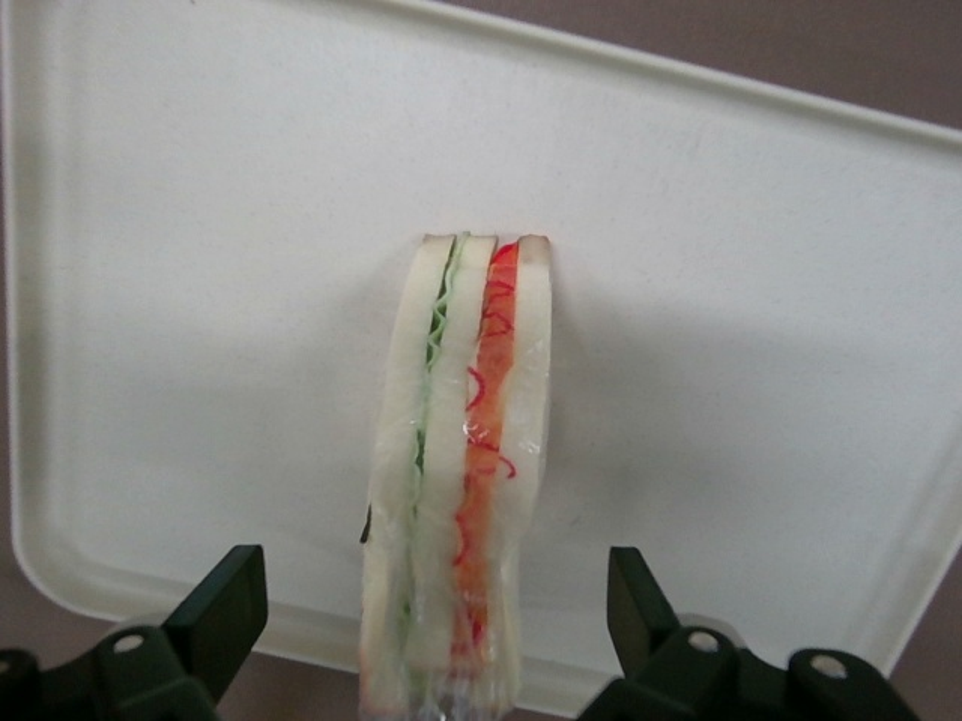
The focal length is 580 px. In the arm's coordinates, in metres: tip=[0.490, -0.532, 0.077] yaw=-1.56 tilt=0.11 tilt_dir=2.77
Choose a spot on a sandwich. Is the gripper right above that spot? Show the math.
Sandwich: at (459, 481)
Where the gripper would land: (441, 554)
Error right in the image ≈ 0.005 m
Error up in the image ≈ 0.023 m
Image right, in the arm's axes = (cos(yaw), sin(yaw)) = (cos(-1.56), sin(-1.56)) = (0.011, -1.000)
Image up, in the arm's axes = (-sin(yaw), cos(yaw)) = (1.000, 0.011)
Move = error right × image right + error up × image up = 0.005 × (0.011, -1.000) + 0.023 × (1.000, 0.011) = (0.023, -0.005) m
Target = tip + move = (0.490, -0.532) + (0.023, -0.005) = (0.513, -0.537) m
Length of the move = √(0.023² + (-0.005)²) = 0.024 m
Lined up (within 0.02 m)? 0.024 ≥ 0.02, so no
